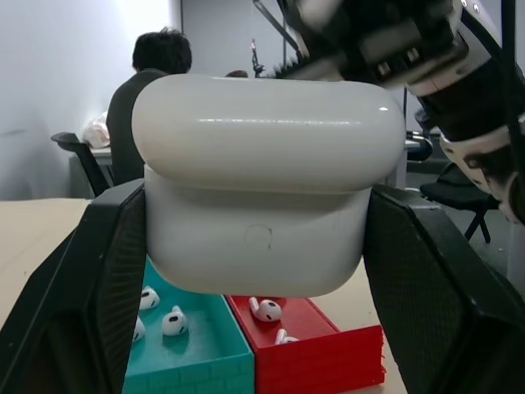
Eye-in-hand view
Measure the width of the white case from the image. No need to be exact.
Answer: Maybe 50 mm.
